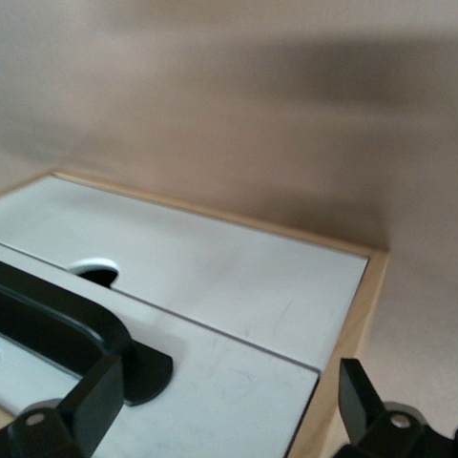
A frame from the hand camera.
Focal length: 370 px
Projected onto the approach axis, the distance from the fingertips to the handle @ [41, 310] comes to 2.9 centimetres.
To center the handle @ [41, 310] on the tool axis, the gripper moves 10.2 centimetres to the left and 1.5 centimetres up.
